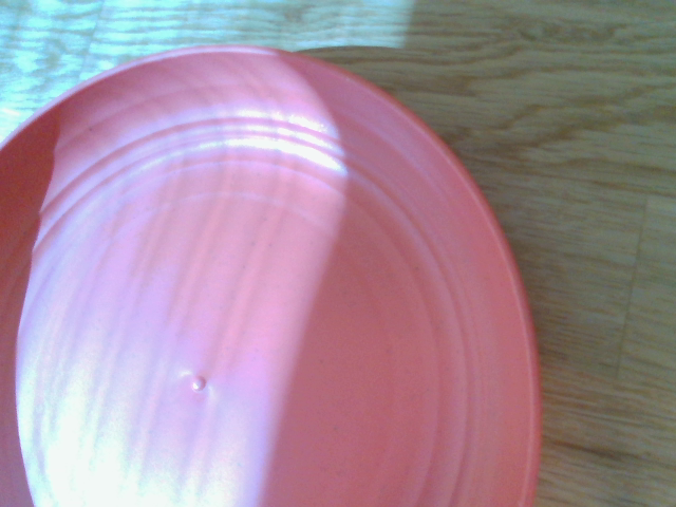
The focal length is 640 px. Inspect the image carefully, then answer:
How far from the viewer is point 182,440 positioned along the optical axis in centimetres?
19.6

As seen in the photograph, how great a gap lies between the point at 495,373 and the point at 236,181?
0.335 feet

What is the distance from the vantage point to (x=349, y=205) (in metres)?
0.197

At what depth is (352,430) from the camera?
0.184 m

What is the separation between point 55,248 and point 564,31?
179 mm

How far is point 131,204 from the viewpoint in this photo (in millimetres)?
219

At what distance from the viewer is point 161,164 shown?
21.7cm

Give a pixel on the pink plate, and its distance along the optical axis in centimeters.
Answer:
[401,316], 18.6 centimeters

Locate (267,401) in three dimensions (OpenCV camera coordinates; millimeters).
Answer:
(-21, 46, 192)

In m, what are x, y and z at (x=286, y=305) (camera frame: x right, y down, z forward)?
(-0.016, 0.018, 0.197)

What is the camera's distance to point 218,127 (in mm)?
210

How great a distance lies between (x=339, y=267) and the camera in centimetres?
19.5

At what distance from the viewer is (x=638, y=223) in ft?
0.584

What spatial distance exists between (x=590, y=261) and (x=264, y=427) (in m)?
0.105

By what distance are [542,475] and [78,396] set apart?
14.4 centimetres
